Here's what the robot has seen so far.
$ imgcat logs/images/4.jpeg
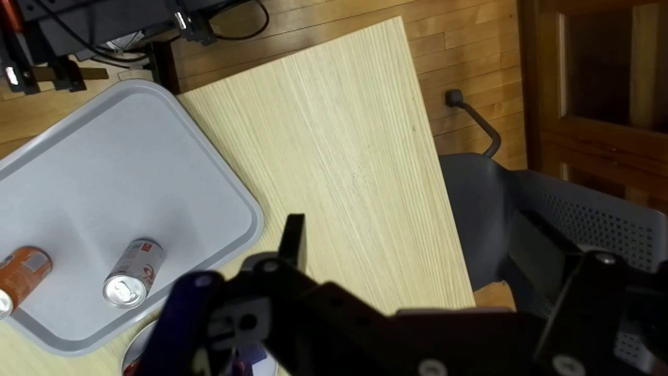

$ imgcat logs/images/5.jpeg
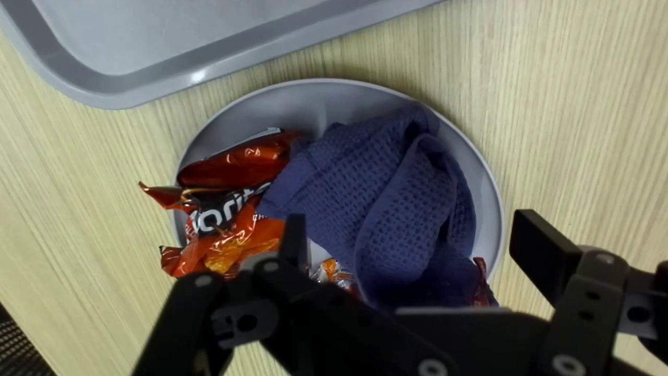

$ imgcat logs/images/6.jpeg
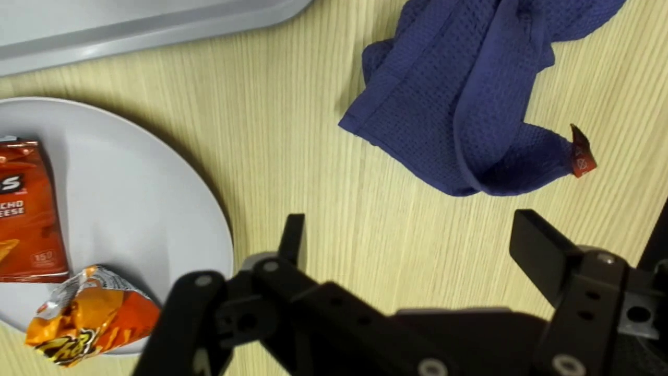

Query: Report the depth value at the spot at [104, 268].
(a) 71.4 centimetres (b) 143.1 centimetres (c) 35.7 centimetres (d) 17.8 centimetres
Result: (c)
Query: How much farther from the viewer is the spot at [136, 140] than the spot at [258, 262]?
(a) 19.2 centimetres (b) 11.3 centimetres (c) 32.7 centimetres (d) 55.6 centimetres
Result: (a)
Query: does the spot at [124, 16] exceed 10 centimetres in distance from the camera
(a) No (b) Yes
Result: (b)
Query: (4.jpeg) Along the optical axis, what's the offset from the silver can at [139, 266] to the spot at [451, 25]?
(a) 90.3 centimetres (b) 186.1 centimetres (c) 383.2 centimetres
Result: (a)
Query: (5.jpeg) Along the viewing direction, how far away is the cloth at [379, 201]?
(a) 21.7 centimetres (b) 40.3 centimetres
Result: (a)
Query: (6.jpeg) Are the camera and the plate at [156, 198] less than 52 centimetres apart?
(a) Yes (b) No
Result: (a)
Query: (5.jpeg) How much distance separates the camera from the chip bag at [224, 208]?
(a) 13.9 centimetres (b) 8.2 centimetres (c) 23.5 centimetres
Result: (c)
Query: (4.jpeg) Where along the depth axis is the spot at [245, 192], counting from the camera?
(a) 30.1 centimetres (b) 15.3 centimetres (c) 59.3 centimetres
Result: (c)
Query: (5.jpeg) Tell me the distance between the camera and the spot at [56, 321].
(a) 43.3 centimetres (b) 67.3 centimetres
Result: (a)
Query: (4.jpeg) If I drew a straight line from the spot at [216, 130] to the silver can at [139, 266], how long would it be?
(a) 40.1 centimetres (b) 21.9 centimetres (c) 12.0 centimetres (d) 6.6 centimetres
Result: (b)
